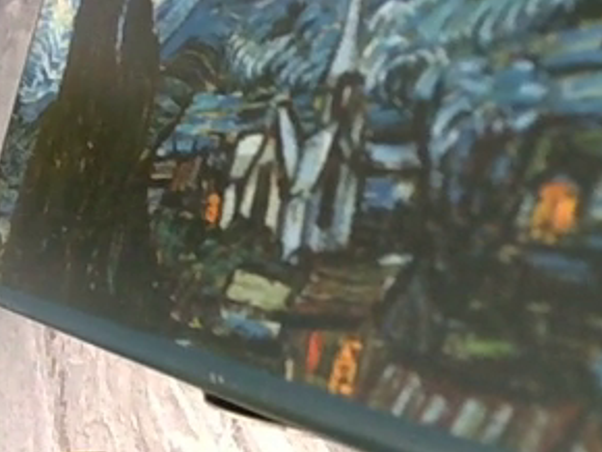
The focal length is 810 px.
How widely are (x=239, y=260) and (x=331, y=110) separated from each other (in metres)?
0.01

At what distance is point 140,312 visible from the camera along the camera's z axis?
77 mm

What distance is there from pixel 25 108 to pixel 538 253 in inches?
4.25

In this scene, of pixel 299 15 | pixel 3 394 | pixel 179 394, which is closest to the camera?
pixel 299 15

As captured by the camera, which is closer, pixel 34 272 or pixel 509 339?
pixel 509 339

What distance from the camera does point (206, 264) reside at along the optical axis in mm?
69

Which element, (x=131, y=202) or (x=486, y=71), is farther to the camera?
(x=131, y=202)

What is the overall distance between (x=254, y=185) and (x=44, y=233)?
51 mm

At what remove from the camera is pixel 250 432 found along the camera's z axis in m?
0.19

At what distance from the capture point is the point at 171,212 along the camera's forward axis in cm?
7.7

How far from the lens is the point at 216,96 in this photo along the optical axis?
0.07 m

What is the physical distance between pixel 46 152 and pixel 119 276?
40 mm

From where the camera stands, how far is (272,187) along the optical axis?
6.3cm

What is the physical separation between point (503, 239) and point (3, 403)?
13.68 inches

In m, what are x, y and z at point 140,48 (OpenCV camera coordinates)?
(-0.019, -0.021, 0.094)

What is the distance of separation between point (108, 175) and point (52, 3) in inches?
2.16

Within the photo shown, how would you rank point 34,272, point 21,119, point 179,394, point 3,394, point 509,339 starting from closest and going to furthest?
point 509,339
point 34,272
point 21,119
point 179,394
point 3,394

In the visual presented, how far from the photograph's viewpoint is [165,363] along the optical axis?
0.07 metres

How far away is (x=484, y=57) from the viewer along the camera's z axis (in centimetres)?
4.6

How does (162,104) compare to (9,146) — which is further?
(9,146)

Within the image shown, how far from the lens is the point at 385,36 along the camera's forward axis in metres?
0.06

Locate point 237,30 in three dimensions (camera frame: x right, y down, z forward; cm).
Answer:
(-0.6, -1.8, 7.4)

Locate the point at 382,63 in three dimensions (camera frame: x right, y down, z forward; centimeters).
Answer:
(0.6, -1.1, 5.5)
